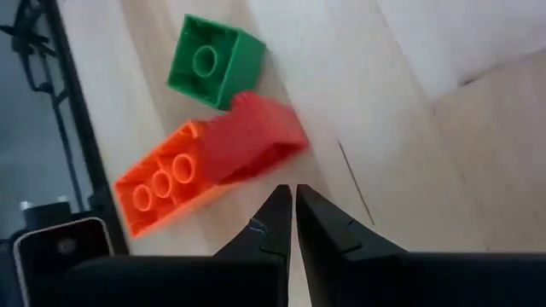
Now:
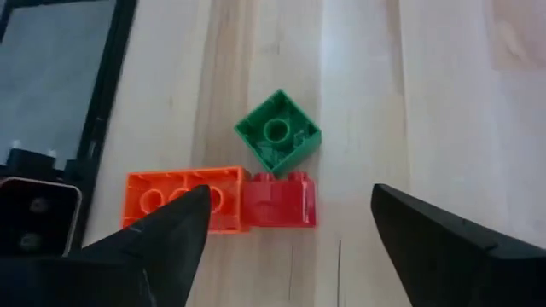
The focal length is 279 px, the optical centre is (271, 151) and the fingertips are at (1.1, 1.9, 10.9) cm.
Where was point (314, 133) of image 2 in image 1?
[237, 38]
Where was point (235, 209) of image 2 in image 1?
[203, 165]
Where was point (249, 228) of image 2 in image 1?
[222, 177]
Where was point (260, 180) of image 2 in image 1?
[215, 122]
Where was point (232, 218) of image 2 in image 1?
[205, 177]
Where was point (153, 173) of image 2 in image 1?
[131, 171]
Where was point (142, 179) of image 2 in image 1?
[127, 182]
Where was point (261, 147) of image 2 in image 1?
[209, 89]
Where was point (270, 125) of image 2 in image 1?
[198, 59]
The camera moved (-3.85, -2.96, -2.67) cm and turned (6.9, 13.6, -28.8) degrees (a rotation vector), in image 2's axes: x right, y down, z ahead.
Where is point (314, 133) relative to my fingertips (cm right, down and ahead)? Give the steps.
Same point in image 1: (237, 38)
Lens distortion: small
Without the rotation = (237, 38) rotated by (-6.9, -13.6, 28.8) degrees = (224, 53)
Parallax in x = 224 - 314 = -90 px
Pixels from centre = 224 - 271 = -47 px
Depth = (focal length × move right - pixels from centre × move ahead) / parallax = (279 × (-3.85) - (-47) × (-2.67)) / (-90) = (-1074.15 - 125.49) / (-90) = -1199.64 / (-90) = 13.3 cm
Right of the camera = (x - centre x) × depth / focal length = (314 - 271) × 13.3 / 279 = 2.0 cm
Down from the camera = (y - centre y) × depth / focal length = (133 - 151) × 13.3 / 279 = -0.9 cm
Offset = (right, down, depth) - fingertips = (2.0, -0.9, 13.3) - (1.1, 1.9, 10.9) = (0.9, -2.8, 2.4) cm
Between the fingers? no
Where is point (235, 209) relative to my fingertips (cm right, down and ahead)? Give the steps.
Same point in image 1: (203, 165)
Lens distortion: small
Without the rotation = (203, 165) rotated by (-6.9, -13.6, 28.8) degrees = (122, 145)
Parallax in x = 122 - 235 = -113 px
Pixels from centre = 122 - 271 = -149 px
Depth = (focal length × move right - pixels from centre × move ahead) / parallax = (279 × (-3.85) - (-149) × (-2.67)) / (-113) = (-1074.15 - 397.83) / (-113) = -1471.98 / (-113) = 13.0 cm
Right of the camera = (x - centre x) × depth / focal length = (235 - 271) × 13.0 / 279 = -1.7 cm
Down from the camera = (y - centre y) × depth / focal length = (209 - 151) × 13.0 / 279 = 2.7 cm
Offset = (right, down, depth) - fingertips = (-1.7, 2.7, 13.0) - (1.1, 1.9, 10.9) = (-2.8, 0.8, 2.1) cm
Between the fingers? no
